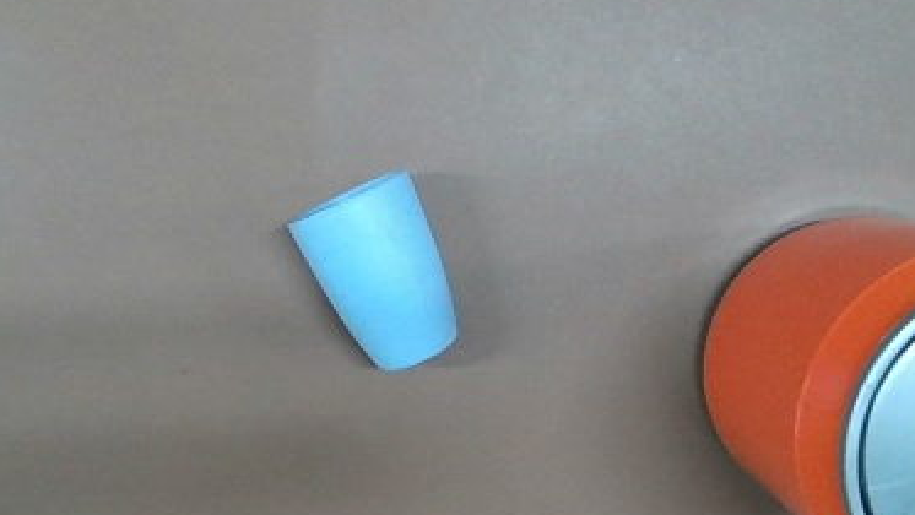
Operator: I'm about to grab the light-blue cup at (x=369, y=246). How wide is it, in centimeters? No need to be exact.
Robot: 7 cm
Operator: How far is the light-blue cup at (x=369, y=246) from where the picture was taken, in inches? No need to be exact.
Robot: 21 in
